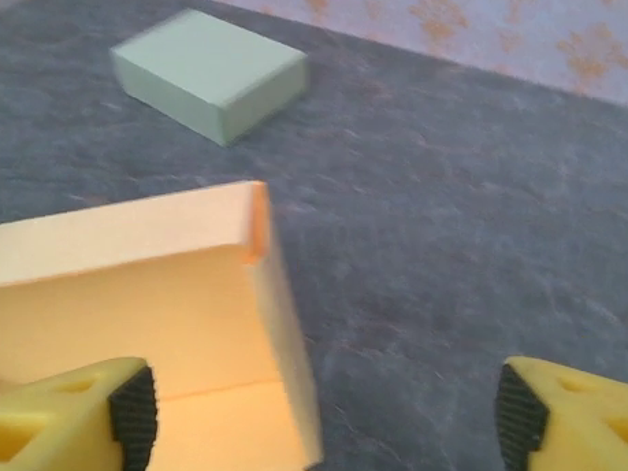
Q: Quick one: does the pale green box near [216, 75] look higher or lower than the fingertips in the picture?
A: Higher
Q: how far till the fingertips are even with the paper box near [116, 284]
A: 0.070 metres
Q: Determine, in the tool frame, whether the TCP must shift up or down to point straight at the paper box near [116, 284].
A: Down
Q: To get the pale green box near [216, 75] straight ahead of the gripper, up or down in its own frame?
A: Down
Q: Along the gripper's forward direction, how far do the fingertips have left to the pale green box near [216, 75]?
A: 0.374 metres
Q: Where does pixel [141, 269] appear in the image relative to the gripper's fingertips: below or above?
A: Above
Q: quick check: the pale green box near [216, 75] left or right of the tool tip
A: Left
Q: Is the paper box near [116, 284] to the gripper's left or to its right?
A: Left
